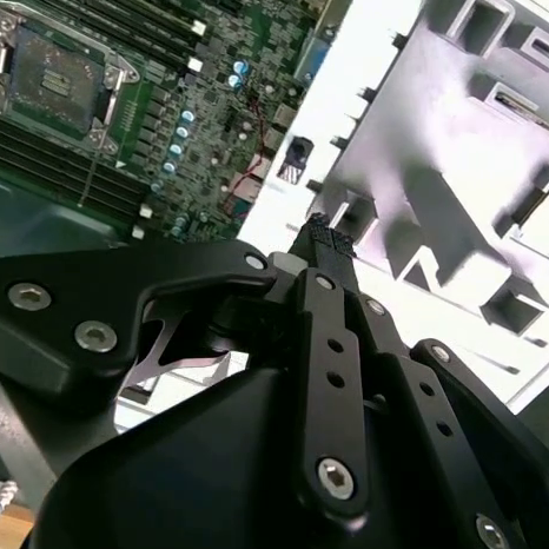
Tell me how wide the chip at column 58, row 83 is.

5.9 centimetres

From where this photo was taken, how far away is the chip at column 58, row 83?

32.1 centimetres

